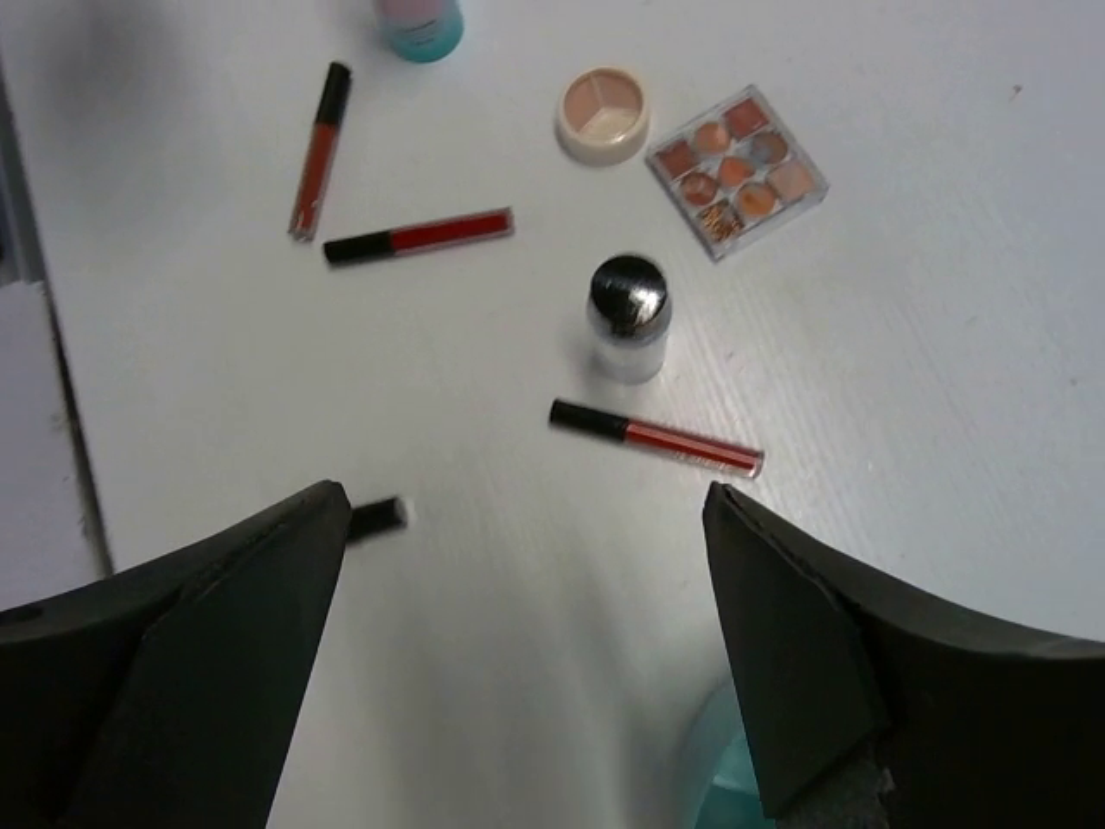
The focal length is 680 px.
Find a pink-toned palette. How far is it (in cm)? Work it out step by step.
Location: (734, 171)
Opposite edges: (678, 210), (791, 137)
Span in the image = sqrt((791 - 678)**2 + (210 - 137)**2) = 135 px
Real span ~ 7.0 cm
Distance = focal length * real span / span in the image = 680 * 7.0 / 135 = 35.3 cm
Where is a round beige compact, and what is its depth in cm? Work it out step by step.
Location: (605, 111)
Opposite edges: (603, 68), (603, 164)
Span in the image = 164 - 68 = 96 px
Real span ~ 5.1 cm
Distance = focal length * real span / span in the image = 680 * 5.1 / 96 = 36.1 cm
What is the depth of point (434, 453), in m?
0.347
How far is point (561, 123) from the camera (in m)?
0.350
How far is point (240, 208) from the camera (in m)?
0.385
